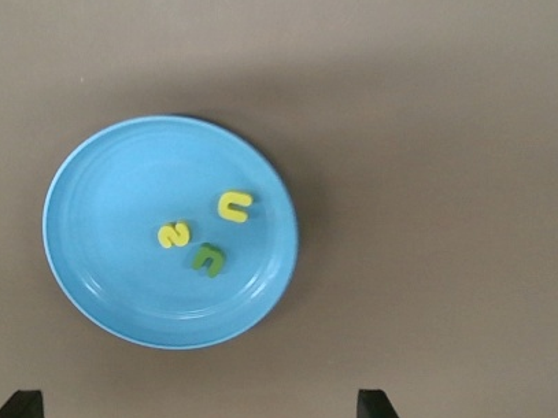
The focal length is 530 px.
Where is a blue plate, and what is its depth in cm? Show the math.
Pixel: (151, 173)
Opposite edges: (44, 232), (296, 232)
Size in the image = 296 - 44 = 252 px
True size ≈ 19.5 cm
Distance = focal length × true size / size in the image = 530 × 19.5 / 252 = 41.0 cm
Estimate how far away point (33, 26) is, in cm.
38.4
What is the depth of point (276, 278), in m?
0.427
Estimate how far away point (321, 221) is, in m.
0.431
